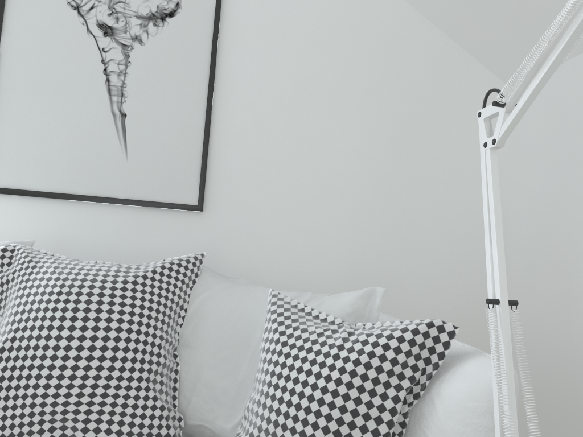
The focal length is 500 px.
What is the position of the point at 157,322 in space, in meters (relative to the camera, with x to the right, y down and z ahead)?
(-0.32, 0.25, 1.21)

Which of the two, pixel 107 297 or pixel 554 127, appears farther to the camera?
pixel 554 127

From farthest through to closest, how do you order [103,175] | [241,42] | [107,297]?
[241,42] > [103,175] > [107,297]

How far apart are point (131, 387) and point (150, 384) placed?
0.14 ft

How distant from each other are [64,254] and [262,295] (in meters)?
0.76

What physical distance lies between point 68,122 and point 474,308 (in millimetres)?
1592

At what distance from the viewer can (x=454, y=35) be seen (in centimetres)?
192

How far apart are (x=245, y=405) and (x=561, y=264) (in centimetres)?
111

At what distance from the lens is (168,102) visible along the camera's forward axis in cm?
174

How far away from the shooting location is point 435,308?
6.15ft

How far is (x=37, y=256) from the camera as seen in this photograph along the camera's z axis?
130 centimetres

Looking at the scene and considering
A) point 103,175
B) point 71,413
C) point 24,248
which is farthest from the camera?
point 103,175

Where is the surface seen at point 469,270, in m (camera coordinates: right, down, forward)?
(0.67, 0.20, 1.91)

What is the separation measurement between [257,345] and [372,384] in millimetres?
395

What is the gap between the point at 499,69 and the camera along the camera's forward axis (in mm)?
1929

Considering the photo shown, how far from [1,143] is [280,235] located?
3.16 feet

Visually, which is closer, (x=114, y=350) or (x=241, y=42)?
(x=114, y=350)

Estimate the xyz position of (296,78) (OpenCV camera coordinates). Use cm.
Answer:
(2, -51, 183)

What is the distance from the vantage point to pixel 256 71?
1810mm

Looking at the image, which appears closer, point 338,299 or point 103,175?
point 338,299

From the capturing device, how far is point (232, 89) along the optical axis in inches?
70.5

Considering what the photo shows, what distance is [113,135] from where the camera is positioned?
5.59ft

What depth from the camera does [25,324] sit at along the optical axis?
1133 mm
